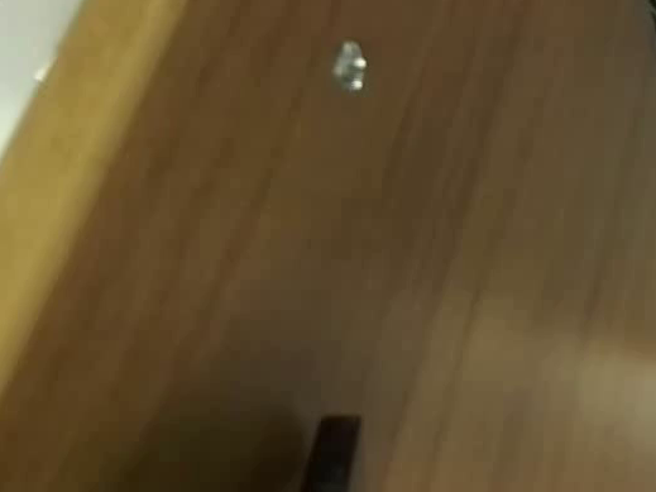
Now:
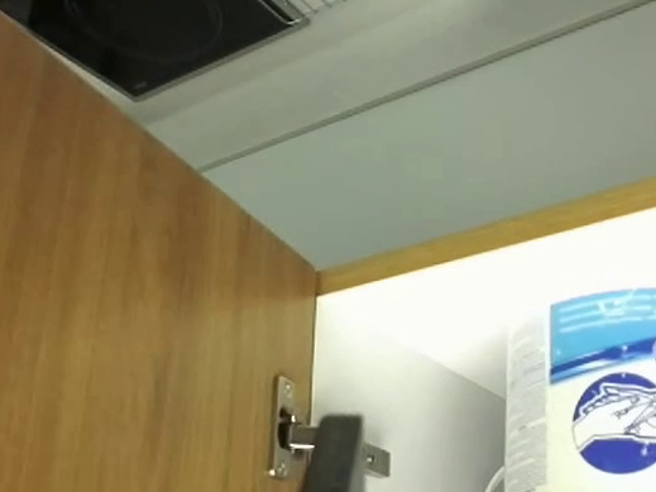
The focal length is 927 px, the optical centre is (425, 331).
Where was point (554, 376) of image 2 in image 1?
out of view
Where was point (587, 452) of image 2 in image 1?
out of view
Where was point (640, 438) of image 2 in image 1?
out of view
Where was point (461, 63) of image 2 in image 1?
out of view
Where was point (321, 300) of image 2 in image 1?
out of view
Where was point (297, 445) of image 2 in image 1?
out of view
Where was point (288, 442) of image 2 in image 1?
out of view
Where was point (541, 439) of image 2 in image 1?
out of view
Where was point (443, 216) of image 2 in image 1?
out of view
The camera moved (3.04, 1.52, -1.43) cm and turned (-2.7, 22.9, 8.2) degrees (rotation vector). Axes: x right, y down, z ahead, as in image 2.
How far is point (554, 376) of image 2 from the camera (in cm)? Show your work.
In image 1: out of view, so can't triangulate
Depth by eye ≈ 48.4 cm
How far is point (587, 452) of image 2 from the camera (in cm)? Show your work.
In image 1: out of view, so can't triangulate
Depth by eye ≈ 45.9 cm
